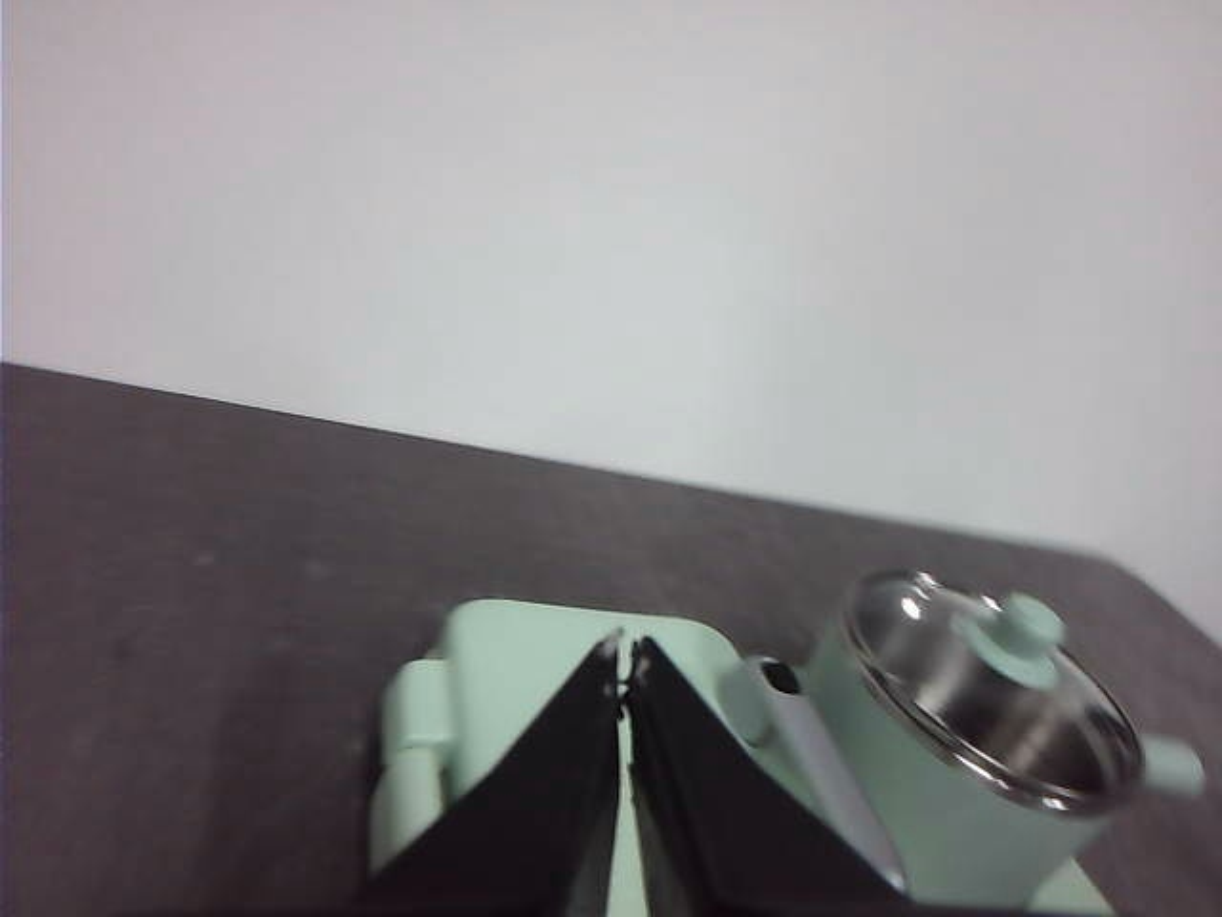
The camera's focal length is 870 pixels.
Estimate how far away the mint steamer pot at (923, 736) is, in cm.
41.9
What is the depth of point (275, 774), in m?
0.41
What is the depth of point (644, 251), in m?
0.71
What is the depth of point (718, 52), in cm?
65.0
